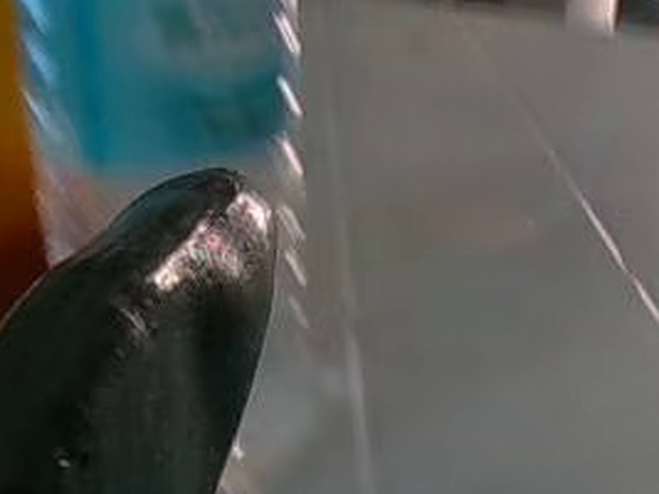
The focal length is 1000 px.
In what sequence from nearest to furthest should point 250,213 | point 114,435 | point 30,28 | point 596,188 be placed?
point 114,435 → point 250,213 → point 30,28 → point 596,188

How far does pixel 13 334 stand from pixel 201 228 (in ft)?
0.07

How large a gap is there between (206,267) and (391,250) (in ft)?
1.00

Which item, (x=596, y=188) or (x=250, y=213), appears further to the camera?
(x=596, y=188)

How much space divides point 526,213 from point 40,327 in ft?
1.18

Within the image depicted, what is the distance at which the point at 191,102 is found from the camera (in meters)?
0.21

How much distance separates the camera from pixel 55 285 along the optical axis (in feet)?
0.26

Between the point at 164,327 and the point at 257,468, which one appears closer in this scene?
the point at 164,327

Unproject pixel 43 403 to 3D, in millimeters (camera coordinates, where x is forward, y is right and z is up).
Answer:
(67, -17, -10)

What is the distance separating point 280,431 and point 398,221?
0.512ft

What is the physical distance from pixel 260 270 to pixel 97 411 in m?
0.04

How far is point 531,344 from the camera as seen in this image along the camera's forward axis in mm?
320

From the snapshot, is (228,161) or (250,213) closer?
(250,213)

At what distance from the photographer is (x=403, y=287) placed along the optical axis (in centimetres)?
36.3

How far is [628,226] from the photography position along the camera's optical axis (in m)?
0.40

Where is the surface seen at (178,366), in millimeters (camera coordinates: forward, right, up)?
(81, -11, -9)

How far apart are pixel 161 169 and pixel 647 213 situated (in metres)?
0.26

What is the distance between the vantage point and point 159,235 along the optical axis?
0.09 meters

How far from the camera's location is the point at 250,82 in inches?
8.41

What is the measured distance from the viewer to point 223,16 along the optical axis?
0.20m

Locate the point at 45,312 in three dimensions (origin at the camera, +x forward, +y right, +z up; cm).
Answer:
(7.6, -2.0, -0.4)

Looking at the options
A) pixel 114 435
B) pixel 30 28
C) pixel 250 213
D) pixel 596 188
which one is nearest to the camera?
pixel 114 435

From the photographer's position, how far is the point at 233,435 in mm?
96
